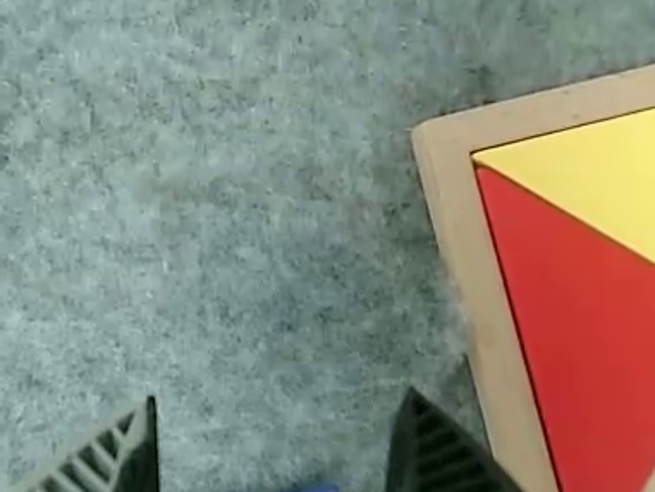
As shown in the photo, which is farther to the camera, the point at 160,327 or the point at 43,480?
the point at 160,327

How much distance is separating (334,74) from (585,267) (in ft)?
0.249

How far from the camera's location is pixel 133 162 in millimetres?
193

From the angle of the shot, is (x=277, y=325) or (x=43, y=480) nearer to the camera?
(x=43, y=480)

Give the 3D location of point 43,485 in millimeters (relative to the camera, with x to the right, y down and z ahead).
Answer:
(-39, 33, 101)

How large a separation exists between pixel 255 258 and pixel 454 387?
2.27 inches

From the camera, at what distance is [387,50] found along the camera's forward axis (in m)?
0.201

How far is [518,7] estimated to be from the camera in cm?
20.6

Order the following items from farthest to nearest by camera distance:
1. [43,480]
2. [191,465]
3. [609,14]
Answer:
[609,14]
[191,465]
[43,480]

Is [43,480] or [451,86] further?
[451,86]

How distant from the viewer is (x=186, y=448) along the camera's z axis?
183mm

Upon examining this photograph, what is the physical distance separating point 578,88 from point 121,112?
111 mm

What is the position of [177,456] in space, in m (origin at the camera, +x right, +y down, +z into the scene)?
(-0.036, 0.051, 0.183)

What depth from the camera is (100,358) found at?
7.29 inches

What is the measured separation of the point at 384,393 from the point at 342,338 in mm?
17

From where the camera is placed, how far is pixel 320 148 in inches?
7.73

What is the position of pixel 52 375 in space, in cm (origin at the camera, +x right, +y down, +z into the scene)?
(-6.7, 3.2, 18.4)

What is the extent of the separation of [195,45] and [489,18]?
0.074 metres

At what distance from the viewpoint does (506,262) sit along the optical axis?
0.616 ft

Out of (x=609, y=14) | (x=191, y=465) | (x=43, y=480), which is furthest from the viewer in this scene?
(x=609, y=14)

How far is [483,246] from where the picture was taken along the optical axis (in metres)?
0.190

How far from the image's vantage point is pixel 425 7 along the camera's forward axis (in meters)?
0.204

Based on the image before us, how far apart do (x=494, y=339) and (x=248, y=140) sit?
3.03 inches
